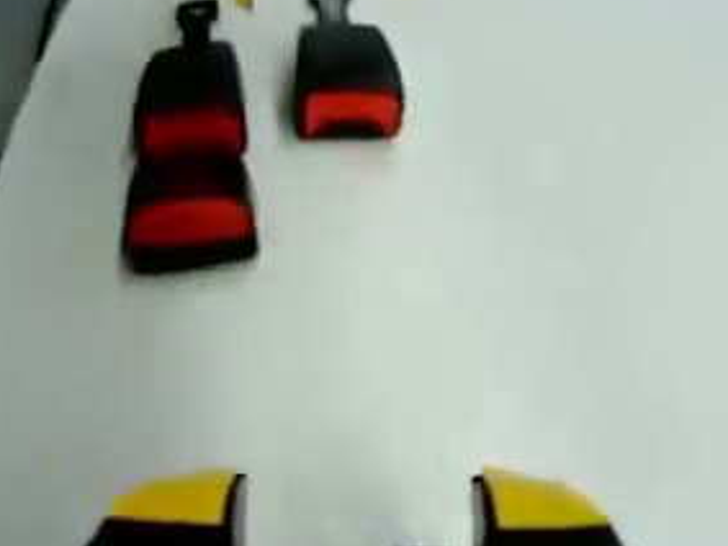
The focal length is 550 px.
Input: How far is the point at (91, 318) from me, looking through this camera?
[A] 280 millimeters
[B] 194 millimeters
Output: B
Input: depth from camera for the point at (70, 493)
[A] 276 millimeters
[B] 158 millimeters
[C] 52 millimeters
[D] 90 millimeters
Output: B
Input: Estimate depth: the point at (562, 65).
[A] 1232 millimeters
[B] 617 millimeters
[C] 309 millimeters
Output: C
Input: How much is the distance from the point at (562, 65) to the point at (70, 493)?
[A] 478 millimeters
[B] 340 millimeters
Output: B
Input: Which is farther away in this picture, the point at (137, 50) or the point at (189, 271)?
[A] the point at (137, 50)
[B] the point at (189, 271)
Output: A
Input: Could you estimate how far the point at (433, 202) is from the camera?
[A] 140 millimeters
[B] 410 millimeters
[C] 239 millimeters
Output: C
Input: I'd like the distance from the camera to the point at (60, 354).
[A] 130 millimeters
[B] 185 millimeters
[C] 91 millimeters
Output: B
